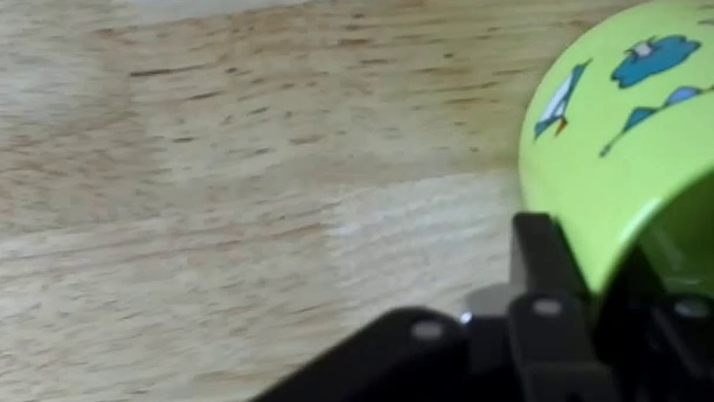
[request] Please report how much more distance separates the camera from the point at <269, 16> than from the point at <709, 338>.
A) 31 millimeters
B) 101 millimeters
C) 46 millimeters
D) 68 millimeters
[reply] B
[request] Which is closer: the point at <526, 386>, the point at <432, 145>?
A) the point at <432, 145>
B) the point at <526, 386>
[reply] B
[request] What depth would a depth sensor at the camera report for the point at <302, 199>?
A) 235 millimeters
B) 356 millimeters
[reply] A
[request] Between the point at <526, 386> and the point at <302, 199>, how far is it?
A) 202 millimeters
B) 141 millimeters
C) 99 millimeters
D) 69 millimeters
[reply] B
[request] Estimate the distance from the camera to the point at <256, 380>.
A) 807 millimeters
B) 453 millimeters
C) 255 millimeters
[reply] C
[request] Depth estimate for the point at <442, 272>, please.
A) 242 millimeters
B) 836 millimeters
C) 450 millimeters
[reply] A
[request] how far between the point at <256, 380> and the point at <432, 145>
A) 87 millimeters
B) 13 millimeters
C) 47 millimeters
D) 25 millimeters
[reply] A
